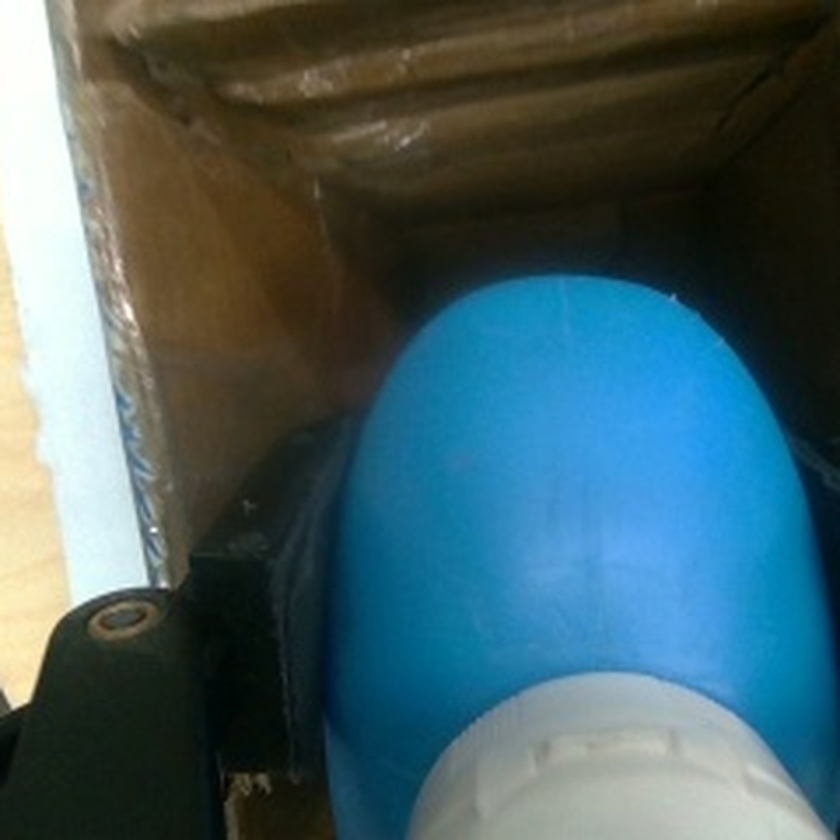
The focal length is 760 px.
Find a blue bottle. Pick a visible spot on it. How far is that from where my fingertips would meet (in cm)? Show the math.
Where the fingertips would meet: at (552, 471), depth ~ 11.4 cm
Blue bottle: at (575, 530), depth ~ 7.3 cm
Forward = object depth - fingertip depth = 7.3 - 11.4 = -4.1 cm
Right of the fingertips ~ -0.1 cm
Down from the fingertips ~ 0.3 cm
Straight-line distance = sqrt(forward**2 + right**2 + down**2) = sqrt((-4.1)**2 + (-0.1)**2 + 0.3**2) = 4.1 cm
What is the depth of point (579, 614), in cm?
6.9
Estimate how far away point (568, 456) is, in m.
0.076
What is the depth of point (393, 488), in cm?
8.1
